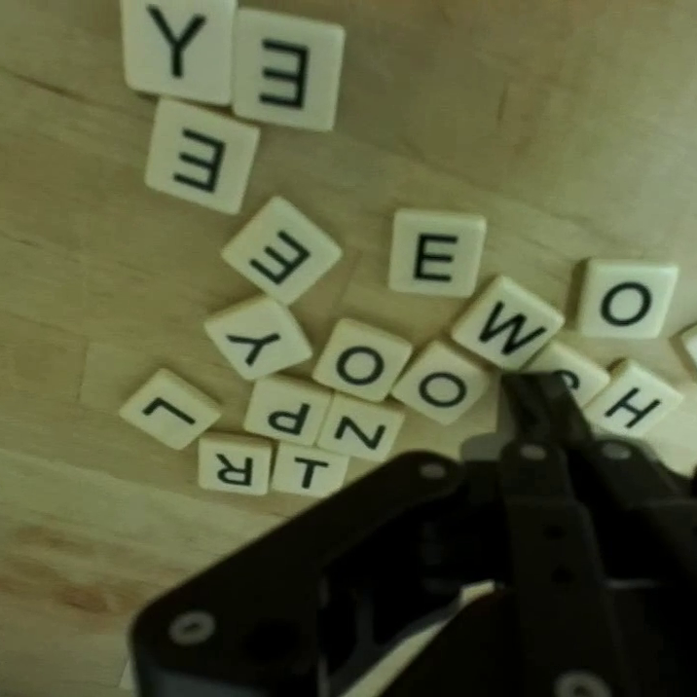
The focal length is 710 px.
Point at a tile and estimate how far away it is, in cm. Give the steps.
Pixel: (584, 369)
Endpoints: (539, 352), (599, 392)
Span in pixels = √((599 − 539)² + (392 − 352)²) = 72 px
True span ≈ 1.8 cm
Depth = focal length × true span / span in pixels = 710 × 1.8 / 72 = 17.8 cm
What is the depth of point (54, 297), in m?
0.161
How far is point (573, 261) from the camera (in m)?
0.153
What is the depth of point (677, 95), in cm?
13.1
